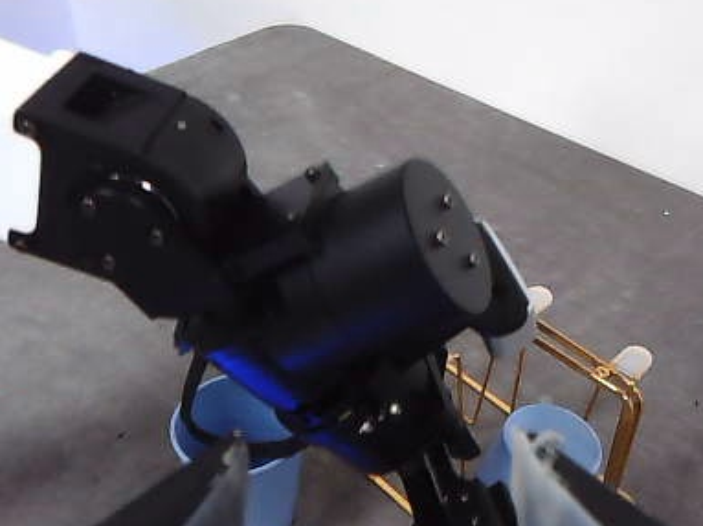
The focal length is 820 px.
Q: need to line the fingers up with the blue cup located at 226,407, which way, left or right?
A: left
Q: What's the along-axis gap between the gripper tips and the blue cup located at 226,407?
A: about 36.6 cm
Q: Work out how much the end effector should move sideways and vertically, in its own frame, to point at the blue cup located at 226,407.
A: left: 11.0 cm, then down: 19.4 cm
